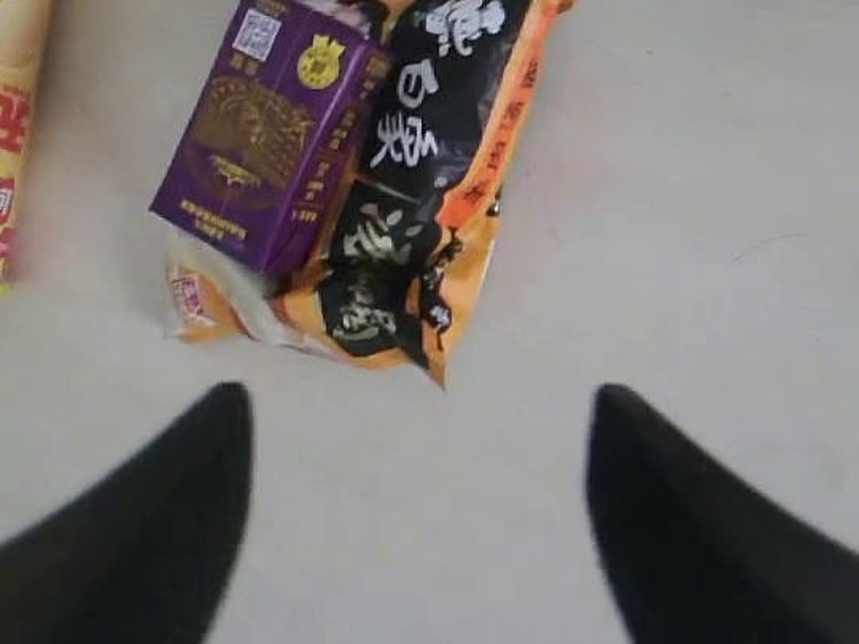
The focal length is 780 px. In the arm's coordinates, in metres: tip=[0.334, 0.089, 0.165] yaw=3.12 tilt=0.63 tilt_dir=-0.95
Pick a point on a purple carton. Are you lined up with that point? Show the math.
Purple carton: at (275, 131)
Going straight down, the gripper lands at: (608, 381)
Error right in the picture ≈ -0.092 m
Error up in the picture ≈ 0.080 m
Picture right, in the arm's axes = (cos(yaw), sin(yaw)) = (cos(3.12), sin(3.12)) = (-1.000, 0.022)
Picture up, in the arm's axes = (-sin(yaw), cos(yaw)) = (-0.022, -1.000)
Move = error right * picture right + error up * picture up = -0.092 * (-1.000, 0.022) + 0.080 * (-0.022, -1.000) = (0.090, -0.082) m
Goal = tip + move = (0.334, 0.089) + (0.090, -0.082) = (0.424, 0.007) m
Length of the move = sqrt(0.090^2 + (-0.082)^2) = 0.122 m
Lined up (within 0.02 m)? 0.122 >= 0.02, so no
